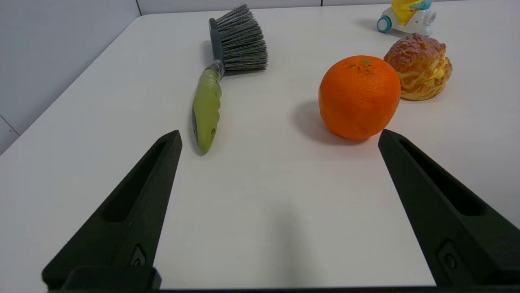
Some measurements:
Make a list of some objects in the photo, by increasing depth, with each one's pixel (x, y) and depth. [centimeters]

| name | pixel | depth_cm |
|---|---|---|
| orange fruit | [358, 96] | 21.7 |
| brown cream puff | [422, 66] | 28.3 |
| green handled brush | [238, 44] | 36.6 |
| white yellow toy car | [421, 22] | 41.1 |

